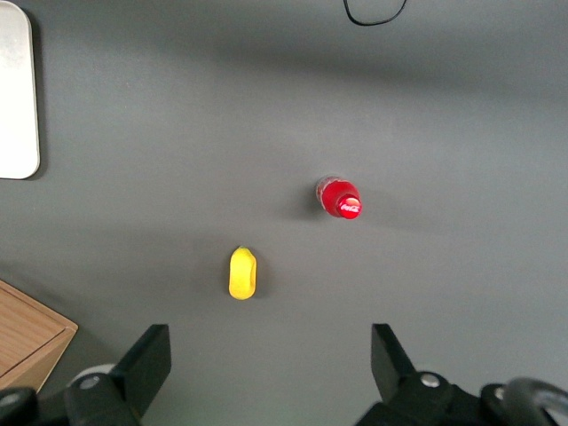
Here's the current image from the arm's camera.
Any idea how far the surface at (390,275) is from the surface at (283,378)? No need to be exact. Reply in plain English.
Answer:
~28 centimetres
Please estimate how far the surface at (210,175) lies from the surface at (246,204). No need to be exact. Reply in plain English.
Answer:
Around 8 centimetres.
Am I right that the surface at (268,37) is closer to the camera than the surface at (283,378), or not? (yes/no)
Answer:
Yes
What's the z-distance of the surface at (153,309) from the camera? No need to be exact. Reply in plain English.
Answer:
It's roughly 63 centimetres from the lens.
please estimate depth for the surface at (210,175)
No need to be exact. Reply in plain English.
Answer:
Looks like 59 centimetres.
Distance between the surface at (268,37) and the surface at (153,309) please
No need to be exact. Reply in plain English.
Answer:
Close to 50 centimetres.
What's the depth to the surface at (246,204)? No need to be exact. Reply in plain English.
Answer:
Roughly 60 centimetres from the viewpoint.
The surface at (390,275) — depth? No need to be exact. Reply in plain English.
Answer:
64 centimetres, roughly.
